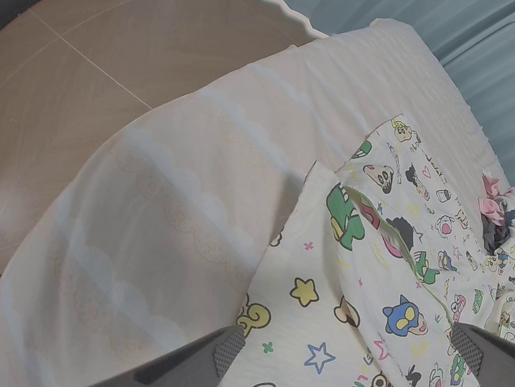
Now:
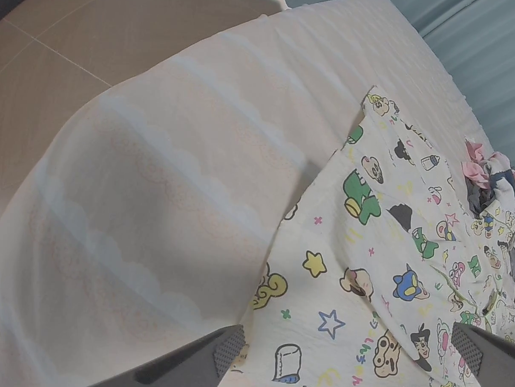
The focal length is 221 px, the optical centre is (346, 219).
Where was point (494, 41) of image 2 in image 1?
[513, 72]
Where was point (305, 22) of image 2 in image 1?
[334, 54]
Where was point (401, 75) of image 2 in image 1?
[423, 109]
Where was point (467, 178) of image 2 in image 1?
[483, 215]
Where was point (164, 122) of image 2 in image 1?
[192, 164]
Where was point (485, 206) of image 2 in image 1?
[500, 244]
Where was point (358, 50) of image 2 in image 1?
[384, 85]
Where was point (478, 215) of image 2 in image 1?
[492, 252]
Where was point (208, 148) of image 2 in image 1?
[238, 196]
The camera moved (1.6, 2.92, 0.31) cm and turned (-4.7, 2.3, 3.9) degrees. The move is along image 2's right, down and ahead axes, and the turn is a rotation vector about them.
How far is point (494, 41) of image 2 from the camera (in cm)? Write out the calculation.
In image 1: (513, 72)
Lens distortion: too large to triangulate
Depth ≈ 83.4 cm
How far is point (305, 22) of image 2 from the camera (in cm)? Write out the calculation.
In image 1: (334, 54)
Lens distortion: too large to triangulate
Depth ≈ 28.1 cm
